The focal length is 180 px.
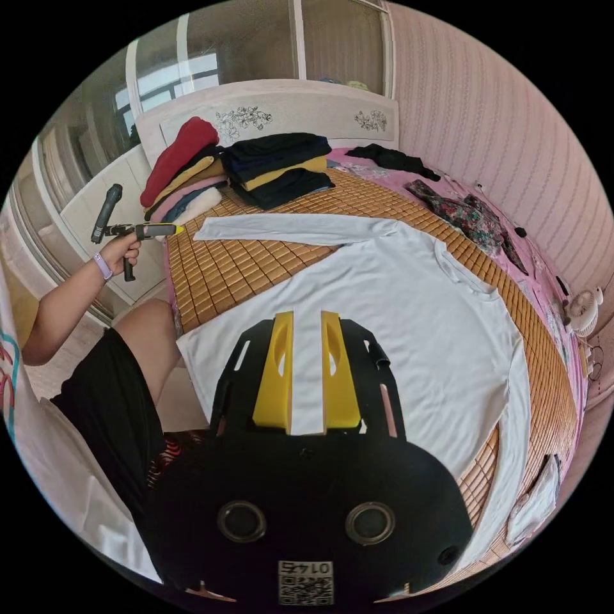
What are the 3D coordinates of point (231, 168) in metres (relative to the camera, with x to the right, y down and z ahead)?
(-0.230, -0.446, 0.421)

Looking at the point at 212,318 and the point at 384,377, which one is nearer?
the point at 384,377

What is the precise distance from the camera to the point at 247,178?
17.10 inches

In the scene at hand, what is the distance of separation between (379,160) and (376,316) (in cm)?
115.0

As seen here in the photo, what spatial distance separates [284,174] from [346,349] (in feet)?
1.993

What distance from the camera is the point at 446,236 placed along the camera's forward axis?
455 millimetres

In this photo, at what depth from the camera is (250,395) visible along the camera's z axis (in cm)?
6.6

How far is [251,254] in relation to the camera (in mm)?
412

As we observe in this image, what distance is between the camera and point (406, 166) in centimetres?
81.8

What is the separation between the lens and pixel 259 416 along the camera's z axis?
5.9 cm

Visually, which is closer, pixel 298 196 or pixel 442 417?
pixel 442 417

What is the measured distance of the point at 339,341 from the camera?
91 mm

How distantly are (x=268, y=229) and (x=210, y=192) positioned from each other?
0.345 m

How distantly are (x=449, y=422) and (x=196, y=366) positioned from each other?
17.47 inches

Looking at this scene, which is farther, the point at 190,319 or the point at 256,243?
the point at 256,243

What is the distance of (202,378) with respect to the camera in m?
0.264

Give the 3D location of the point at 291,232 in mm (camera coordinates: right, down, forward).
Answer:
(-36, -214, 449)

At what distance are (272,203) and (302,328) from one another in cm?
44.7

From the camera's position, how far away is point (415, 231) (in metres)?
0.434

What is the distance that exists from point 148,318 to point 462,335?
2.215 feet

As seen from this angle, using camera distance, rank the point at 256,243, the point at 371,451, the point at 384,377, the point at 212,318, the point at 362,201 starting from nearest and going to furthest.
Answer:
the point at 371,451 < the point at 384,377 < the point at 212,318 < the point at 256,243 < the point at 362,201

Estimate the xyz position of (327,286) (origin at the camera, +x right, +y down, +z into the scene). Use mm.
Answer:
(42, -51, 347)

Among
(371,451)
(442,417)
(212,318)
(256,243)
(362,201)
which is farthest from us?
(362,201)
